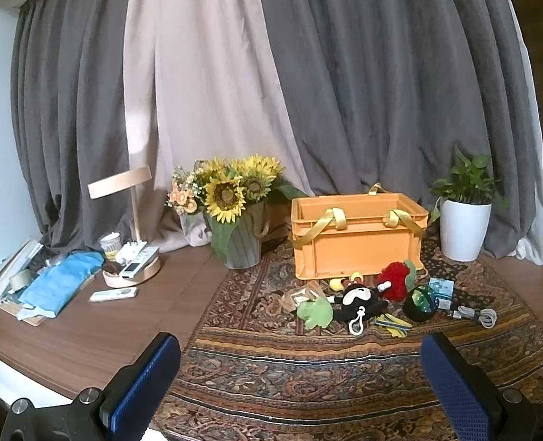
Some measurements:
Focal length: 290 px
ok so the spot at 495,423 and the spot at 297,31, which one is further away from the camera in this shot
Tell me briefly. -> The spot at 297,31.
Camera distance of the spot at 435,222? [centimetres] Answer in a sentence. -> The spot at 435,222 sits about 74.4 cm away.
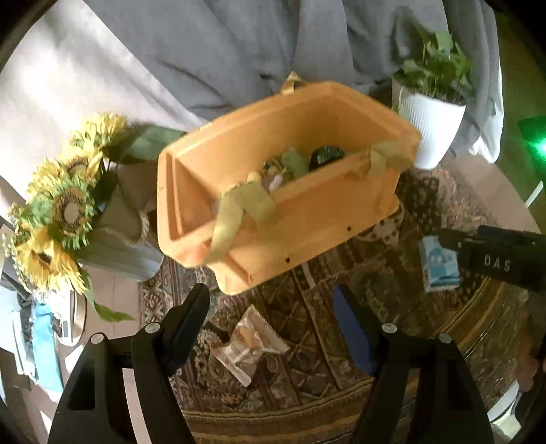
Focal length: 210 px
ok so the spot at 352,340 and the spot at 202,304, which one is further away from the camera in this shot
Tell me briefly. -> The spot at 202,304.
Camera distance of the spot at 447,252? [centimetres] Answer in a sentence. -> The spot at 447,252 sits about 20.5 cm away.
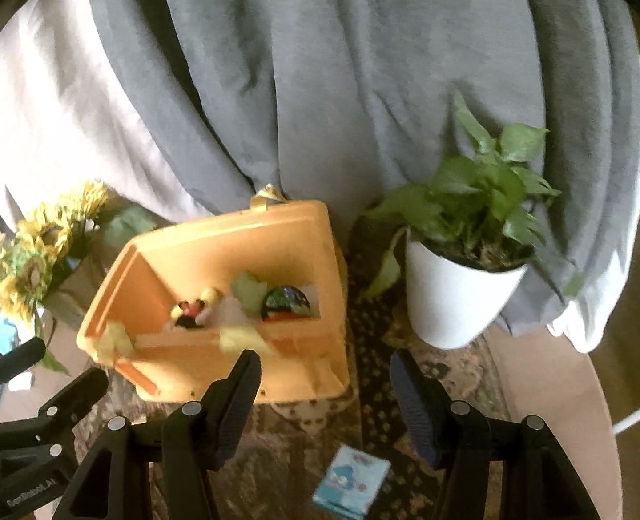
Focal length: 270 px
ok so the spot at 134,167 and the spot at 324,324, which one is further away from the camera in this shot
Tell me briefly. -> The spot at 134,167.
Camera distance of the spot at 525,251? [centimetres] Answer in a sentence. -> The spot at 525,251 sits about 20.8 cm away.
